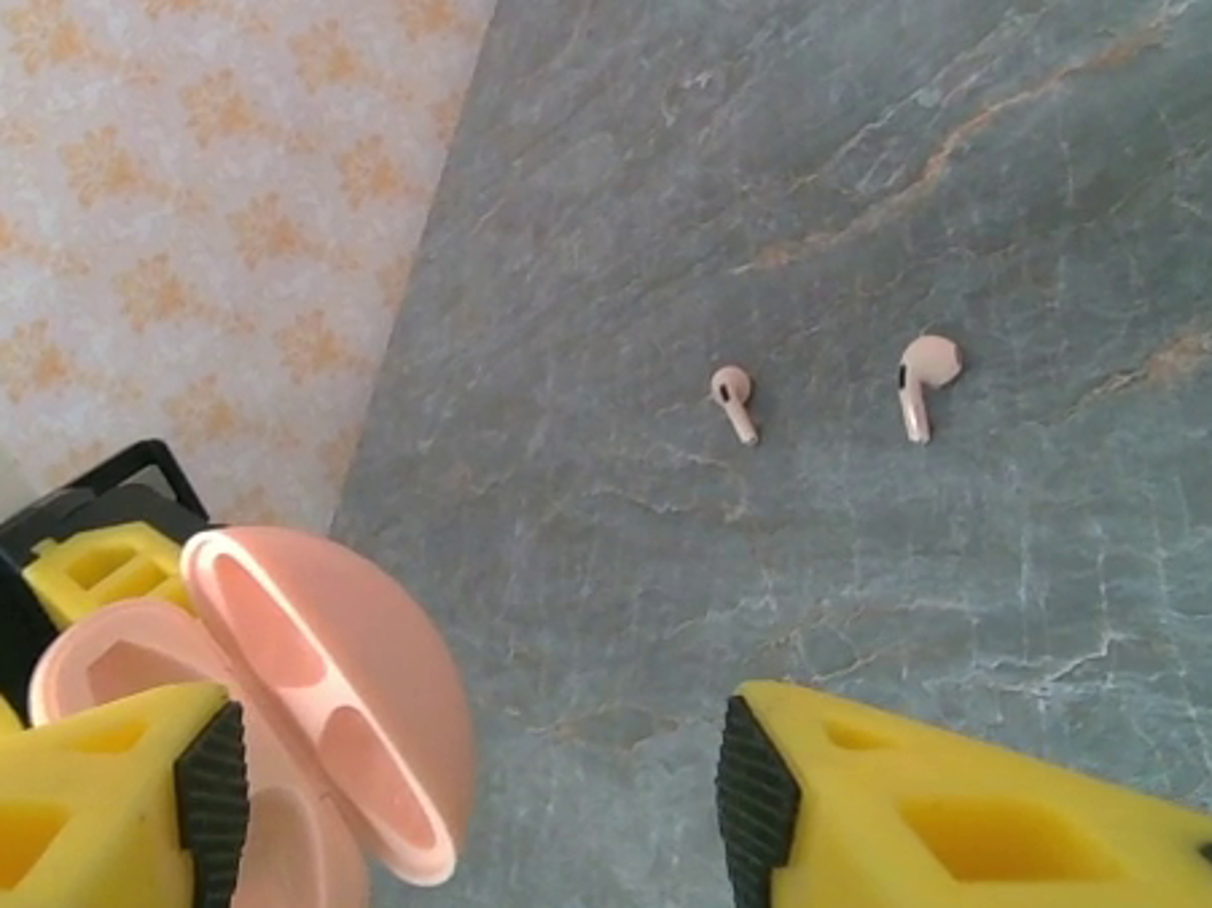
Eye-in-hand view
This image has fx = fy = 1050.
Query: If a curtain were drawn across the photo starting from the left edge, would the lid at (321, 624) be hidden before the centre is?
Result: yes
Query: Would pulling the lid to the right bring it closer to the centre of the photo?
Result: yes
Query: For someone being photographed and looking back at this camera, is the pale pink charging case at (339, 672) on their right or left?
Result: right
